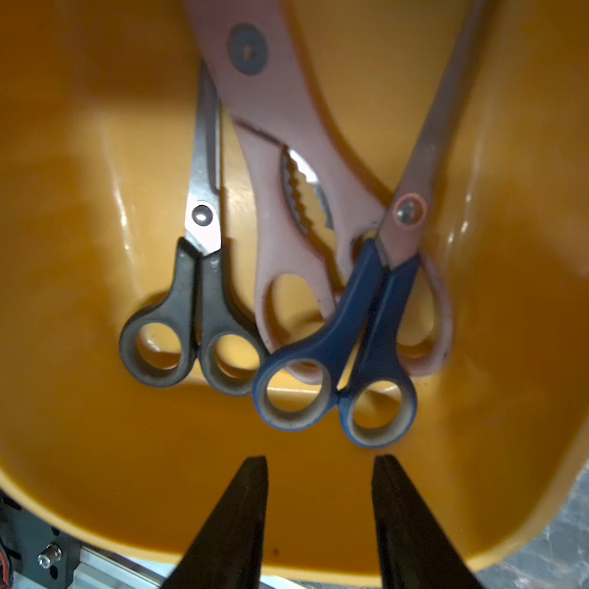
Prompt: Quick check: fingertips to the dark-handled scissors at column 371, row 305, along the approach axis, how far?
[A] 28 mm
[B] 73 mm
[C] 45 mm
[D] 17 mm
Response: C

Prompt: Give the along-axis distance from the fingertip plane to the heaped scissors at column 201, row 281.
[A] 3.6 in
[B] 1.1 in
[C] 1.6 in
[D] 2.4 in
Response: D

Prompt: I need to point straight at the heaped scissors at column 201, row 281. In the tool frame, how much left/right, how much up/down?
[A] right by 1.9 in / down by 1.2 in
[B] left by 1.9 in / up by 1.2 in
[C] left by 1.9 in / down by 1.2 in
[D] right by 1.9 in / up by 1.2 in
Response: B

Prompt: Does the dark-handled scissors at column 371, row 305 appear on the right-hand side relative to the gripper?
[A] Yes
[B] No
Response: A

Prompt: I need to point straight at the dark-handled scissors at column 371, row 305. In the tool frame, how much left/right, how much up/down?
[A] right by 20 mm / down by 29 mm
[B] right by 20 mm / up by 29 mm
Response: B

